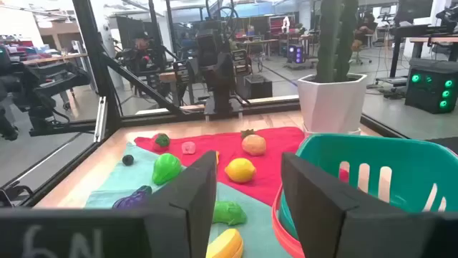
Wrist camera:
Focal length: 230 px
To get the banana seen at (225,247) sharp after focusing on the yellow lemon seen at (240,169), would the focus have to move closer in?
Options: yes | no
yes
Dragging both straight at the camera, does the banana seen at (225,247) reach it after the yellow lemon seen at (240,169)?
Options: no | yes
no
If a waterline drawn on the image rose steadily from its bottom edge, which of the banana seen at (225,247) or the yellow lemon seen at (240,169) would it reach last?
Options: the yellow lemon | the banana
the yellow lemon
